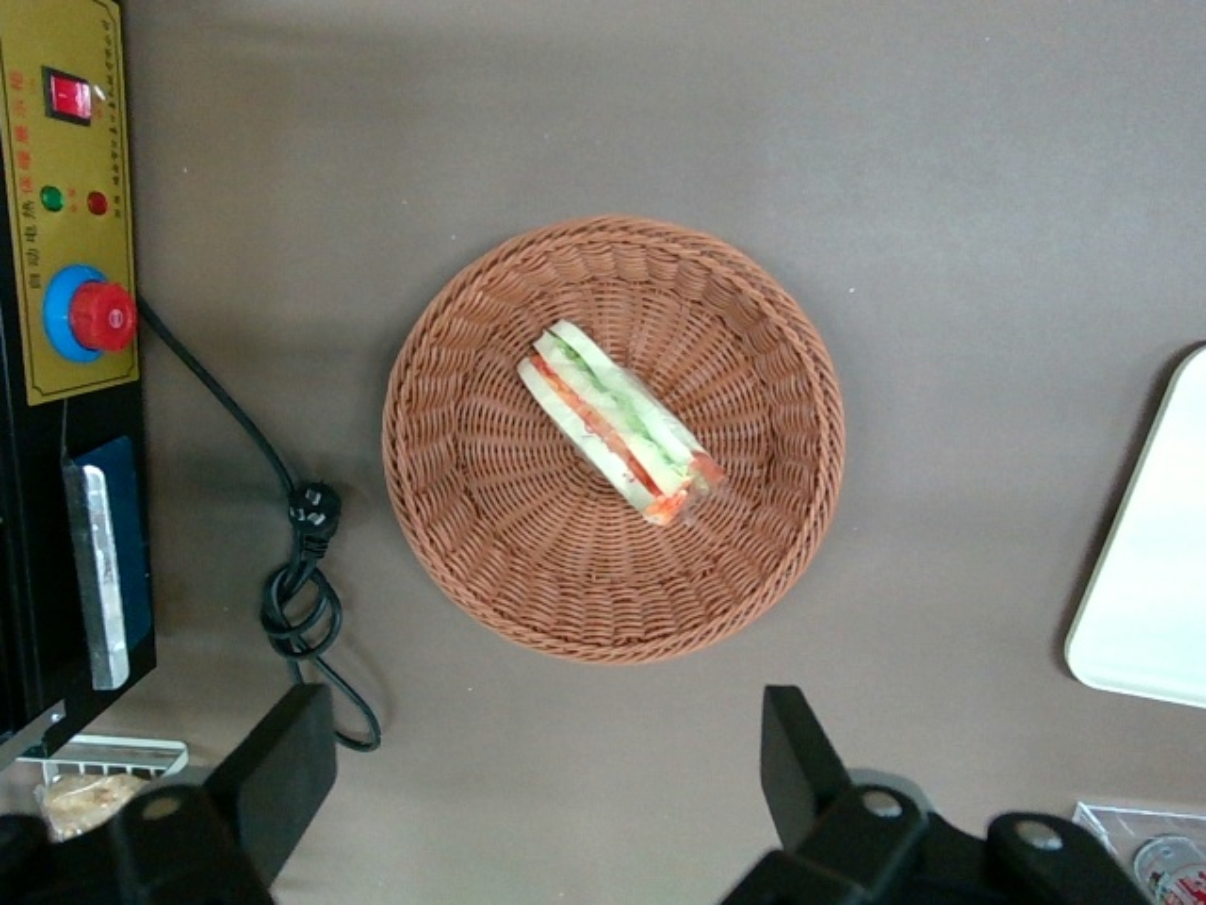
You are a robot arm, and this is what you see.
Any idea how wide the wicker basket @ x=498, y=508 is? Approximately 29 cm.
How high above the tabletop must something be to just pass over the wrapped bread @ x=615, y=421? Its top is 13 cm up.
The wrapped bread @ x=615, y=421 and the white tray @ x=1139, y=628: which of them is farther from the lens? That would be the white tray.
